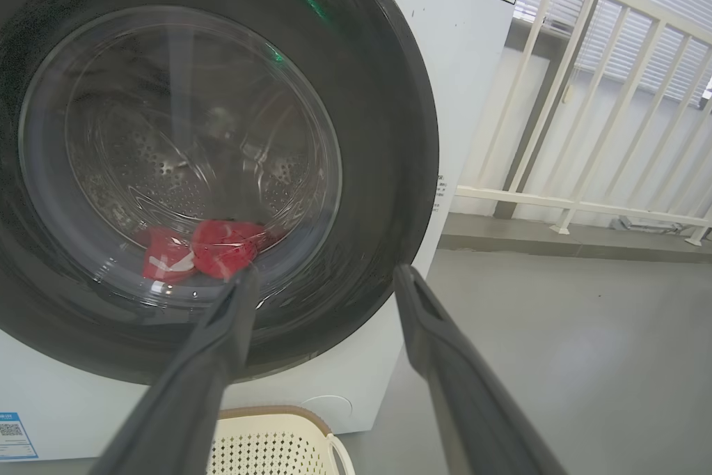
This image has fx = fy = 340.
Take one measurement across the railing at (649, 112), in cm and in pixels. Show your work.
Physical span ≈ 91.6 cm
Opposite edges: (605, 214), (690, 21)
Span in the image = √((690 − 605)² + (214 − 21)²) = 211 px
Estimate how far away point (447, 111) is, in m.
0.359
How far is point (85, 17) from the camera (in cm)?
24.9
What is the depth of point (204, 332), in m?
0.080
